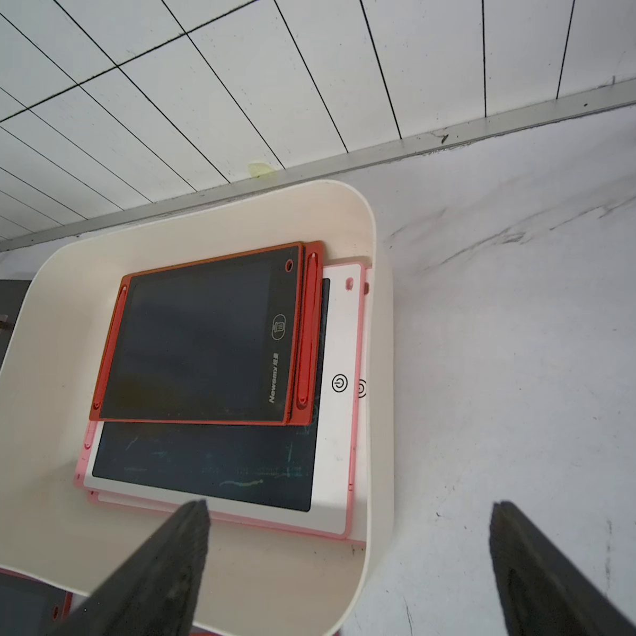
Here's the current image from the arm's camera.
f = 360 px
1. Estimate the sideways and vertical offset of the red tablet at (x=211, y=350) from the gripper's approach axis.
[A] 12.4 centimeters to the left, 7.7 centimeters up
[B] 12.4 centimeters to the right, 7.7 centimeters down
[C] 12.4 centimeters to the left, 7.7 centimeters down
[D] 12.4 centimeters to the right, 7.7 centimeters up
C
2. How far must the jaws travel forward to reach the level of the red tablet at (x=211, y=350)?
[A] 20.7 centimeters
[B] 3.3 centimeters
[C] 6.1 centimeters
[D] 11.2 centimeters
A
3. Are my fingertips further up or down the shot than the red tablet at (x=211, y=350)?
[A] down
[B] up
A
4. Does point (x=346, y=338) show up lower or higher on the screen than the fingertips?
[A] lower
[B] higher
B
